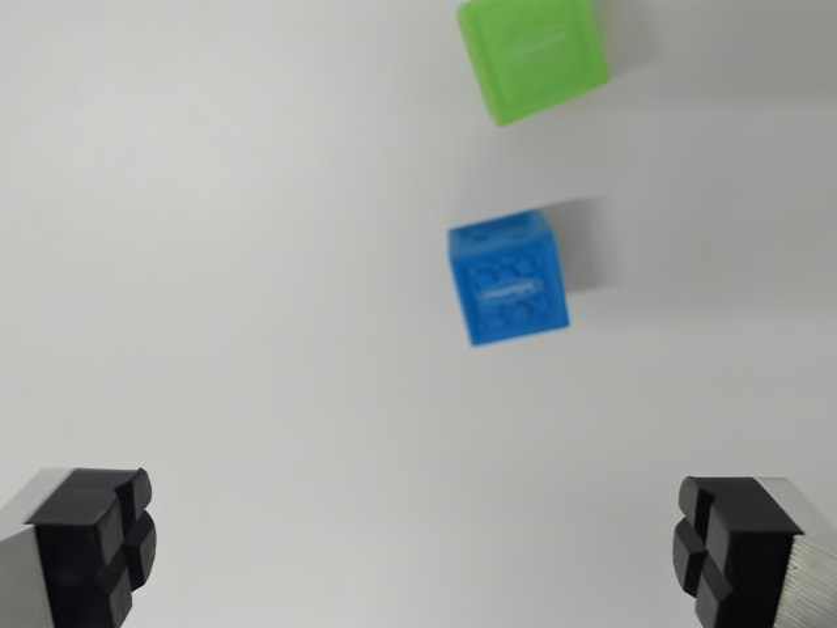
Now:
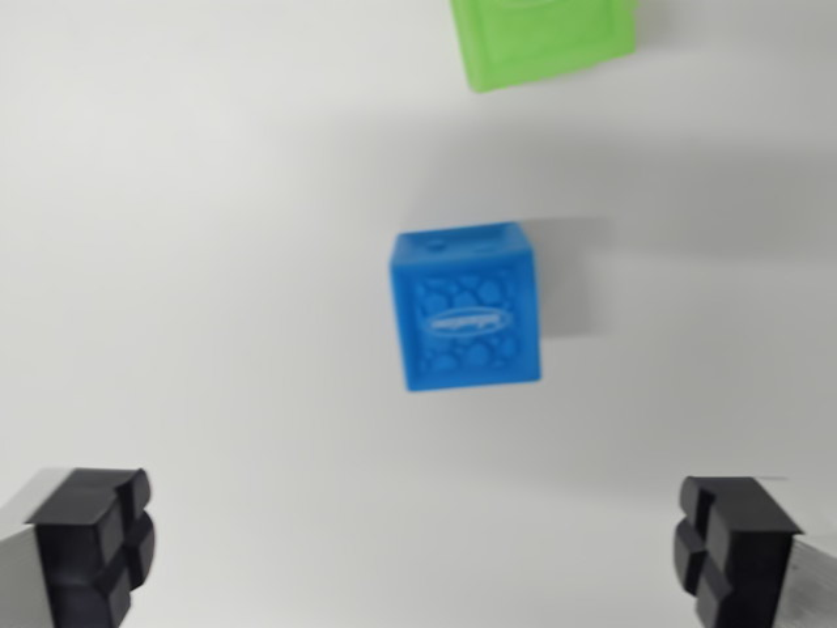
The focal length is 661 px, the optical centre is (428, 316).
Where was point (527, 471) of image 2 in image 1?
[569, 397]
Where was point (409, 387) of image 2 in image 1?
[472, 343]
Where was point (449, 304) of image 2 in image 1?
[495, 279]
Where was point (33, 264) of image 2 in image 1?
[180, 287]
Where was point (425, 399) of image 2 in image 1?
[484, 351]
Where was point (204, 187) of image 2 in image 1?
[300, 214]
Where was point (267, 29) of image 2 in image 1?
[334, 91]
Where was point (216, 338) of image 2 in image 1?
[320, 324]
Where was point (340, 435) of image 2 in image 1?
[421, 386]
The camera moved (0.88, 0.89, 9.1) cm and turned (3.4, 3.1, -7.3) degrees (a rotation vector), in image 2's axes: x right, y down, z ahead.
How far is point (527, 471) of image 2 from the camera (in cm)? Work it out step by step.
In image 1: (569, 397)
Lens distortion: small
Corrected for the turn = (569, 397) rotated by (-3.4, -3.1, 7.3) degrees = (519, 451)
Shift in y = 451 - 471 = -20 px
Pixels from centre = 451 - 316 = 135 px
Depth = (focal length * move down - pixels from centre * move ahead) / shift = (661 * 0.89 - 135 * 9.1) / (-20) = (588.29 - 1228.5) / (-20) = -640.21 / (-20) = 32.0 cm
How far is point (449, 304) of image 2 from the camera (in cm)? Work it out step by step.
In image 1: (495, 279)
Lens distortion: small
Corrected for the turn = (495, 279) rotated by (-3.4, -3.1, 7.3) degrees = (461, 325)
Shift in y = 325 - 304 = 21 px
Pixels from centre = 325 - 316 = 9 px
Depth = (focal length * move down - pixels from centre * move ahead) / shift = (661 * 0.89 - 9 * 9.1) / 21 = (588.29 - 81.9) / 21 = 506.39 / 21 = 24.1 cm
